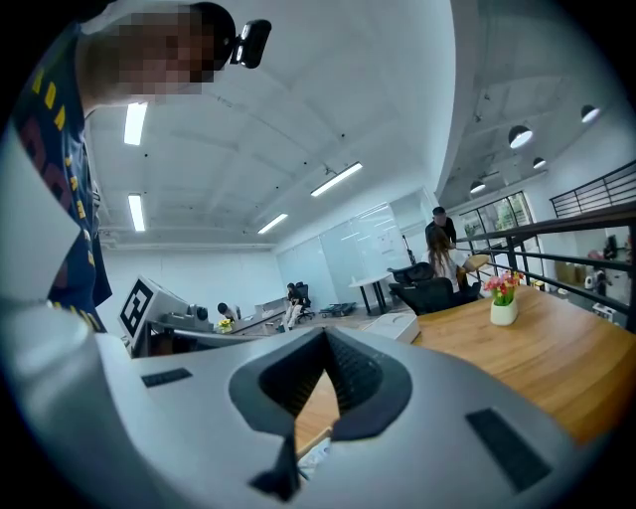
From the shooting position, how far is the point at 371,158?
324.2 centimetres

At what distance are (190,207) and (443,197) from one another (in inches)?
309.40

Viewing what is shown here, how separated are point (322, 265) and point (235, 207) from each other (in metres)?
3.10

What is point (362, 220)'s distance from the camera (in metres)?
3.65

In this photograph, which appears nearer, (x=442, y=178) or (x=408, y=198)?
(x=442, y=178)

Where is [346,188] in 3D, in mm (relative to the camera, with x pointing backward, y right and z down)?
(-3804, 620, -1714)

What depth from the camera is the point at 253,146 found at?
233.2 centimetres

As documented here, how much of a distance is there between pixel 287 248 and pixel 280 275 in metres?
1.10

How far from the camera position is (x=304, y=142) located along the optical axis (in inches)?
102.09

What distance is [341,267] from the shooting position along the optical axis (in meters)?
4.02

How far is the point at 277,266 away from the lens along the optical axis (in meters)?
5.48

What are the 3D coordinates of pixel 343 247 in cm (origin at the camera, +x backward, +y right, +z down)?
(-397.2, 54.1, -14.1)

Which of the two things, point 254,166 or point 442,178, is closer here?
point 442,178

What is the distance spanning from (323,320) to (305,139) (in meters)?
4.06

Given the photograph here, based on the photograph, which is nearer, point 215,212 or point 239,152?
point 239,152

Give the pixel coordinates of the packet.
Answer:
(311, 455)

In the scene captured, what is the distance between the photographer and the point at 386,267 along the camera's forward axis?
3.35 metres

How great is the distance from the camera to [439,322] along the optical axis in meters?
0.57
